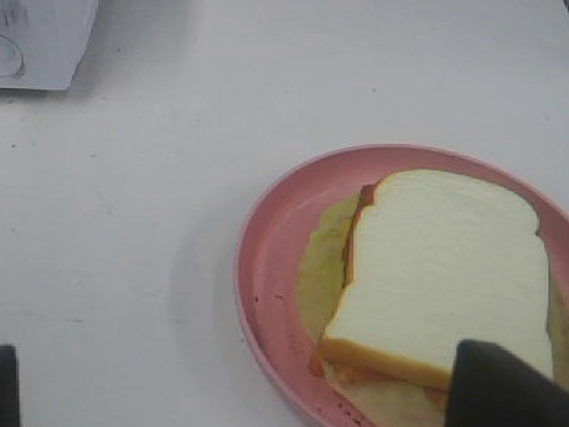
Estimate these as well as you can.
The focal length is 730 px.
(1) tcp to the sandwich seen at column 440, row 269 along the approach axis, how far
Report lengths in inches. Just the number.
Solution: 9.4
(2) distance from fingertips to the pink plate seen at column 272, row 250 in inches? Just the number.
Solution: 12.6
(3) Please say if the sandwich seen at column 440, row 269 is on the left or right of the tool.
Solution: right
